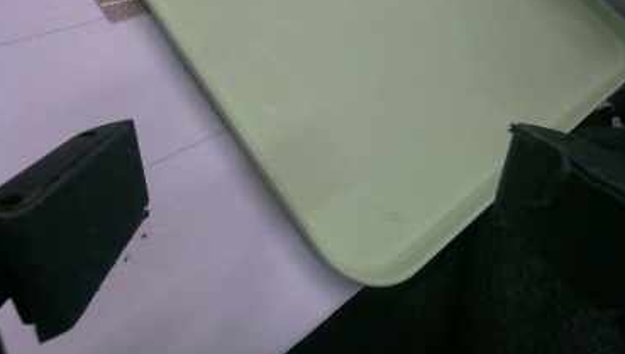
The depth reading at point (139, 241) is 16 centimeters.
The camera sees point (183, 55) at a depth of 20 centimeters.
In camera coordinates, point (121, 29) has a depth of 20 centimeters.
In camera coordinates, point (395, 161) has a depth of 22 centimeters.
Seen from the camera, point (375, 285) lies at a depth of 17 centimeters.
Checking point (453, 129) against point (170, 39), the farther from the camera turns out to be point (453, 129).
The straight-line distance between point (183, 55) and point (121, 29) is 4 centimeters.
